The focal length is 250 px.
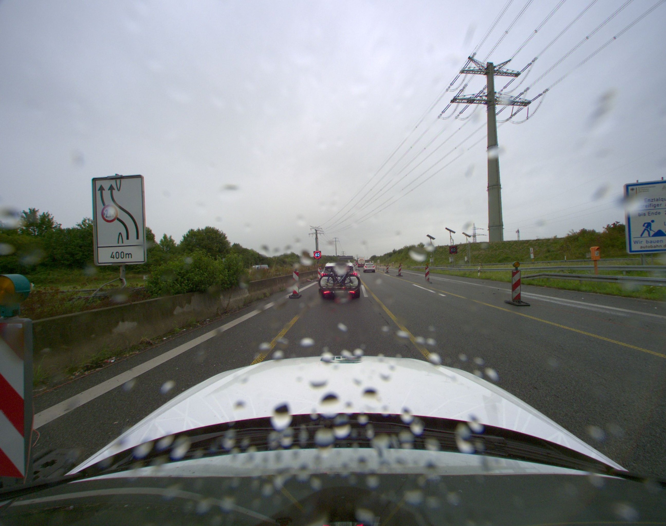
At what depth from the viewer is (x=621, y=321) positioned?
19.6 feet

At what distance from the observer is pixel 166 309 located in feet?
18.8

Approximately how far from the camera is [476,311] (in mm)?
7504

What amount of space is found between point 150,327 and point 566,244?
64.9m

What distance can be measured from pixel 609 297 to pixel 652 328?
6068 millimetres

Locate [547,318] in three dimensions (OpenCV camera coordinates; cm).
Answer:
(552, 147, 654)

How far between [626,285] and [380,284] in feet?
38.3

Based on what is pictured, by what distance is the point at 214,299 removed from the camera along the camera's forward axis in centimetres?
761

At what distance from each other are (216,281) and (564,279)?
17.4m

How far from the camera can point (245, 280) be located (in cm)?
936

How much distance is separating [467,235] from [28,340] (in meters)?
48.7

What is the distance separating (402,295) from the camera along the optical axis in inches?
450

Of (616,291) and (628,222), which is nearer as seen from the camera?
(616,291)

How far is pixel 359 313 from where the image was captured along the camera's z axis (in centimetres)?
757

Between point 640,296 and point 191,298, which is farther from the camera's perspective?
point 640,296

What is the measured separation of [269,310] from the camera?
817 cm

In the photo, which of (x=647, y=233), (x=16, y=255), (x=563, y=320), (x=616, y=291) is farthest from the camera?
(x=16, y=255)

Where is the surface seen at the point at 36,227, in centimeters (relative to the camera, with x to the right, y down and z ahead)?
(-5433, -602, 4501)

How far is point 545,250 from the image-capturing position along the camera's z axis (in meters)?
50.0

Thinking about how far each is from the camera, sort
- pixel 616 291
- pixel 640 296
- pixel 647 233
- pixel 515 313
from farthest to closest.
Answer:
pixel 647 233 > pixel 616 291 > pixel 640 296 > pixel 515 313

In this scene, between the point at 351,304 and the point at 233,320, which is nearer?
the point at 233,320

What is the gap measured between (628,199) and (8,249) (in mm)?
70845

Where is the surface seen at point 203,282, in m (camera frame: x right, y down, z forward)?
(-3.73, 0.59, 6.92)
